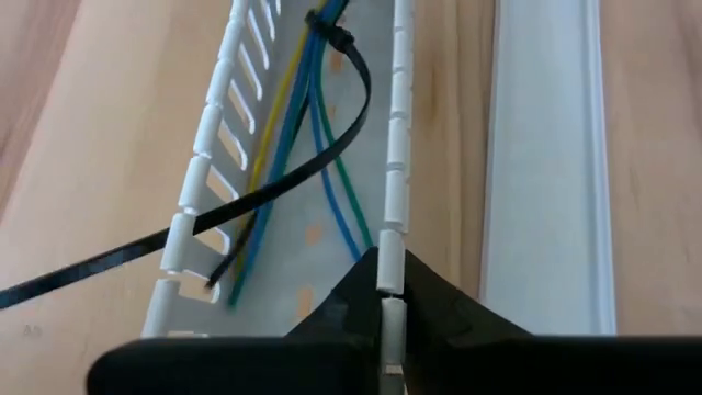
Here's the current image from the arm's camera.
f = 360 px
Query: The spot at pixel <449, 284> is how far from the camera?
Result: 0.078 metres
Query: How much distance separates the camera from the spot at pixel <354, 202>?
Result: 0.154 metres
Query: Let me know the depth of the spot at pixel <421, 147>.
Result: 0.169 metres
